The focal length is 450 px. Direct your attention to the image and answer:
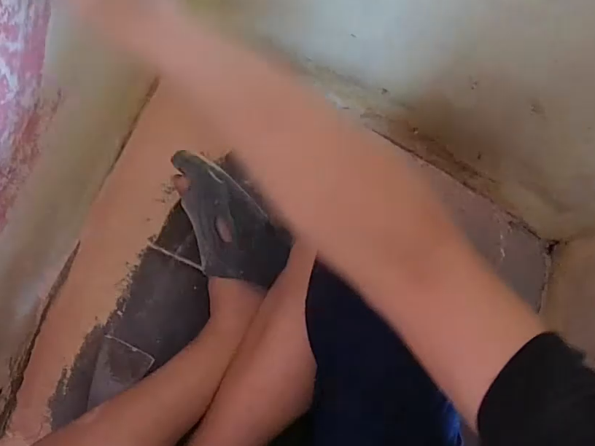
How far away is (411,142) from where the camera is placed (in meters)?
0.643

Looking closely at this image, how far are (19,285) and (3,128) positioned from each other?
7.80 inches

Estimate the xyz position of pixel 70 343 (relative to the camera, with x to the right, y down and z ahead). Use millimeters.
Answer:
(-287, 155, 508)

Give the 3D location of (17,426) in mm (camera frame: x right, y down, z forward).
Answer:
(-353, 267, 456)

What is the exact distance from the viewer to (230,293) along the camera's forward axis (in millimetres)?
500

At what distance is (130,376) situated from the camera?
516mm

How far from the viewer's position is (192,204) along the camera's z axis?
496 mm

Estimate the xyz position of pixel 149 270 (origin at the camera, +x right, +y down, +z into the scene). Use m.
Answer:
(-0.192, 0.062, 0.557)

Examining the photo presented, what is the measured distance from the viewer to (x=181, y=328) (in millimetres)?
545

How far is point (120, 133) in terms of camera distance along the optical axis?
0.535 metres

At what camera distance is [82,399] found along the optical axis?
496 millimetres

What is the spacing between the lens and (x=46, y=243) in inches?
16.90

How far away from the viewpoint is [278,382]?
42.6 centimetres
